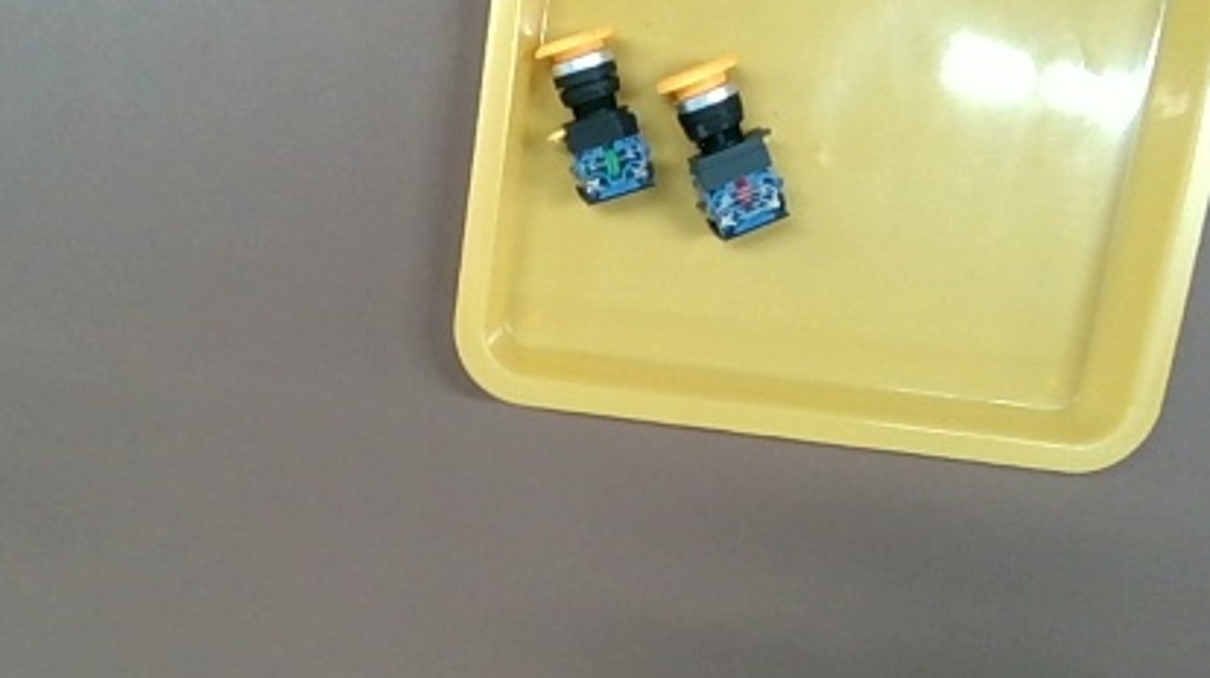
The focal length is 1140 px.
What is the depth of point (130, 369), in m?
0.574
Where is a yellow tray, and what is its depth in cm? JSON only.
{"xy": [995, 51], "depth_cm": 52.8}
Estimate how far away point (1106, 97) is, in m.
0.529
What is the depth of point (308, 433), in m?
0.576
